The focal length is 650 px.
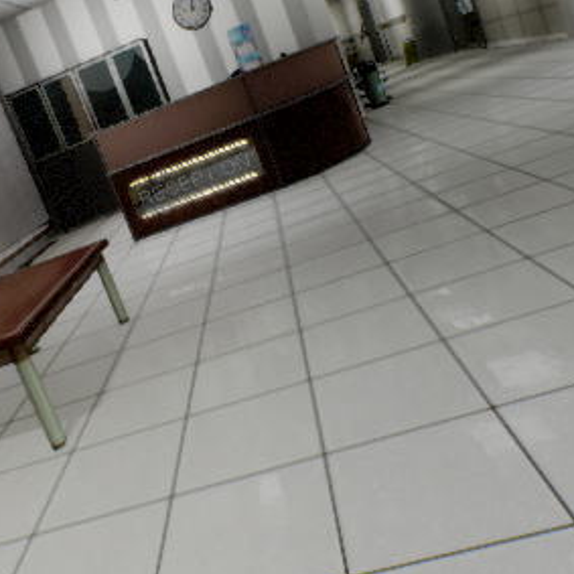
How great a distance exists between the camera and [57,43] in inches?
352

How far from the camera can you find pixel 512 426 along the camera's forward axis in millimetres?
1967

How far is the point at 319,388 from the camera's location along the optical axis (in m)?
2.49

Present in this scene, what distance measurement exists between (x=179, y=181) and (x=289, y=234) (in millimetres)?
2037

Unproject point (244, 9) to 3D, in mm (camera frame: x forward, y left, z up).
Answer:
(8993, 638, 4023)

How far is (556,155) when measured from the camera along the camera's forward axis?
431cm

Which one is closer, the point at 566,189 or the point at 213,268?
the point at 566,189

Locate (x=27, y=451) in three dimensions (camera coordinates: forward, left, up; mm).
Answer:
(2750, 1137, -705)

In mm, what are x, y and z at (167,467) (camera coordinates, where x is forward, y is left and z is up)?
(2292, 433, -611)

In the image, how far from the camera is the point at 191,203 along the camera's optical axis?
6.44 meters

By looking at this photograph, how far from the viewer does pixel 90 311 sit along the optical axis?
4587 millimetres

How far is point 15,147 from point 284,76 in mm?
4729

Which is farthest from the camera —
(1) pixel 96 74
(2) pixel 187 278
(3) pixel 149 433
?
(1) pixel 96 74

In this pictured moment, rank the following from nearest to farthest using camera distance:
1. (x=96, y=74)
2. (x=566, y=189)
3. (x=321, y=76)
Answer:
(x=566, y=189) < (x=321, y=76) < (x=96, y=74)

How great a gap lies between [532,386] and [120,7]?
8.63 meters

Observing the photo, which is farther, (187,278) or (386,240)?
(187,278)

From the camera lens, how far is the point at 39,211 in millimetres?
9021

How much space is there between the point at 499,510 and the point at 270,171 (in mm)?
5023

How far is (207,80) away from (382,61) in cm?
1231

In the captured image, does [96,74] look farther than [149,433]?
Yes

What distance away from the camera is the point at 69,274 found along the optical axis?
127 inches

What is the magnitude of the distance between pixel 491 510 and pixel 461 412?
422 mm

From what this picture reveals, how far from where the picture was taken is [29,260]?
314 inches
